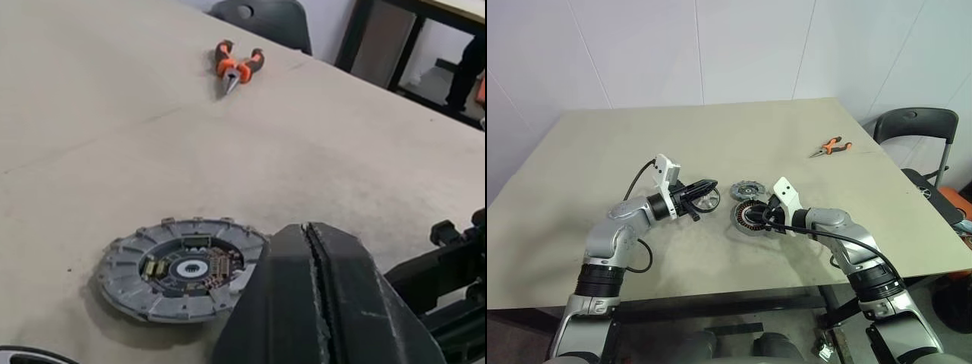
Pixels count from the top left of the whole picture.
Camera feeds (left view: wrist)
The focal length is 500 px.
Tell me the distance from the viewpoint to point 44,282. Report lengths in centimeters. Round it.
Answer: About 22 centimetres
When you look at this picture and think about how far things are from the camera, which would you say is nearer, point 421,179 or point 475,311?
Answer: Point 475,311
Quick one: point 411,136 nearer the lens than point 153,311? Reply YES or NO.
Answer: NO
What depth does the camera see point 427,120 at in centimeters? Round it.
Answer: About 52 centimetres
What distance is point 381,152 from the camera at in centimeters? Round it.
Answer: About 43 centimetres
Point 381,152 from point 421,179, distance in centimeters? Round it.
Answer: About 5 centimetres
